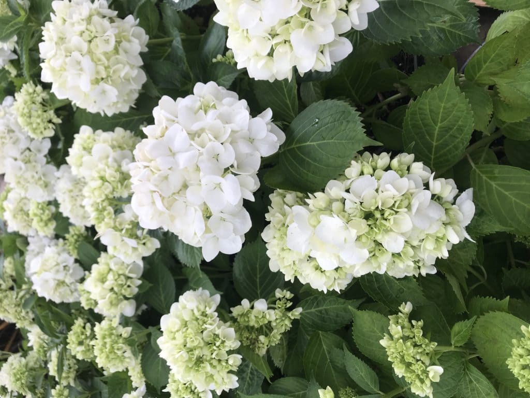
1. What length does the white hydrangea flower cluster at x=367, y=223 have?
A. 1.75m
B. 0.37m
C. 0.80m
D. 0.17m
D. 0.17m
2. Please compute the straight-line distance between the round flower ball at x=202, y=168 and the white hydrangea flower cluster at x=367, y=223.
A. 0.07m
B. 0.14m
B. 0.14m
3. Quick one: is the round flower ball at x=202, y=168 under 0.2m wide?
A. No
B. Yes
B. Yes
4. will need to grip the green hydrangea bud cluster at x=264, y=321, how wide is it
A. 0.13m
B. 0.07m
B. 0.07m
